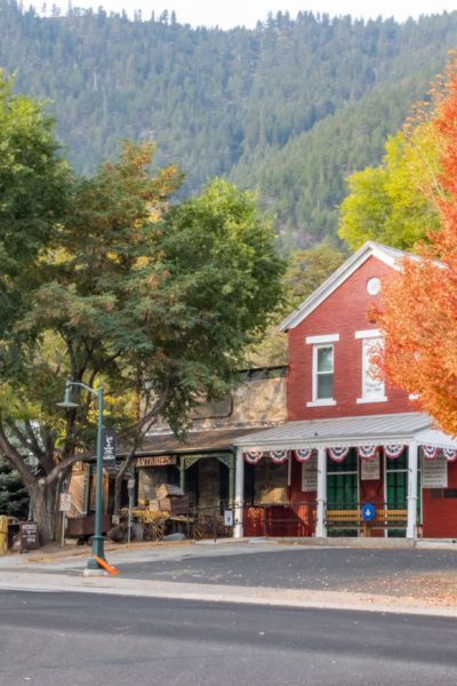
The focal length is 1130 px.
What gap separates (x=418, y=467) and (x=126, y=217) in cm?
1184

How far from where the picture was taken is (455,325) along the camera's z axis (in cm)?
1980

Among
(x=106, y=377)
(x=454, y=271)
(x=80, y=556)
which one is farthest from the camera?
(x=106, y=377)

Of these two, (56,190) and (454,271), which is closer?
(454,271)

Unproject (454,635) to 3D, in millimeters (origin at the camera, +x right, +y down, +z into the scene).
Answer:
(2955, 3822, 14805)

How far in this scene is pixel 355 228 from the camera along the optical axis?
58875 millimetres

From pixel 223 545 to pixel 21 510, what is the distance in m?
11.6

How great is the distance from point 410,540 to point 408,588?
10105 millimetres

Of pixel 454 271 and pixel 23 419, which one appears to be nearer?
pixel 454 271

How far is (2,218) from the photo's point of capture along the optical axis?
32.2 m

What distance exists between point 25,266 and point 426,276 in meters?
16.8

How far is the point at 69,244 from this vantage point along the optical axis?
34719 millimetres

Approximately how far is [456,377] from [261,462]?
18876mm

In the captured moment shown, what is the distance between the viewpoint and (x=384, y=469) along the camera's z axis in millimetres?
35906

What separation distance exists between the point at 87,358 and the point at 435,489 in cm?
1142

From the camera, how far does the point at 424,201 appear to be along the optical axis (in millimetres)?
52156

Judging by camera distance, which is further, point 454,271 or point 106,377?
point 106,377

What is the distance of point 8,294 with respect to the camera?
3328 centimetres

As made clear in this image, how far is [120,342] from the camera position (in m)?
31.8

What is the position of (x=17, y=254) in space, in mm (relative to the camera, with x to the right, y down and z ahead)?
(-6164, -2589, 33062)

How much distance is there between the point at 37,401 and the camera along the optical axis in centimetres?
3403

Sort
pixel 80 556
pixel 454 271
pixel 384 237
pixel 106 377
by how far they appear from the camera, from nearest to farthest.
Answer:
pixel 454 271
pixel 80 556
pixel 106 377
pixel 384 237

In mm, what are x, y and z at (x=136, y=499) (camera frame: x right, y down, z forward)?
(-3406, 5776, 41875)
